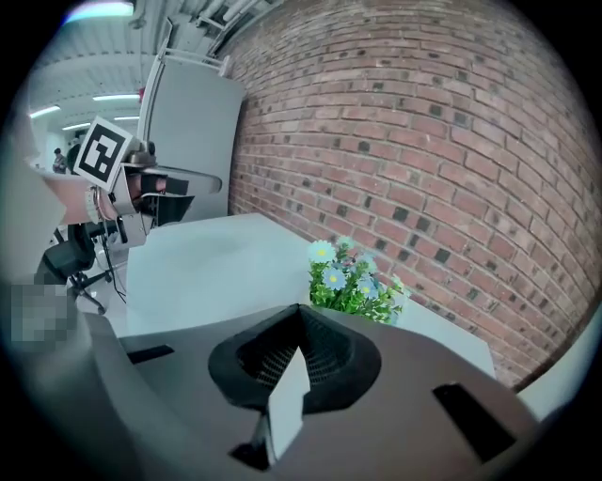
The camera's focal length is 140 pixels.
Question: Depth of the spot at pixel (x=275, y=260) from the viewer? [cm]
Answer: 43.5 centimeters.

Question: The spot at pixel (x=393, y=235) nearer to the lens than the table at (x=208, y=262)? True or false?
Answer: False.

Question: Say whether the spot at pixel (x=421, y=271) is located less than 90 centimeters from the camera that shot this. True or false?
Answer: True.

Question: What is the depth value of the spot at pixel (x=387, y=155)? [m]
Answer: 0.364 meters.

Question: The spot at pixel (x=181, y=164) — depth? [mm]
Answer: 557 millimeters.

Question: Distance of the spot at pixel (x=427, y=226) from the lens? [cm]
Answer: 34.1 centimeters.

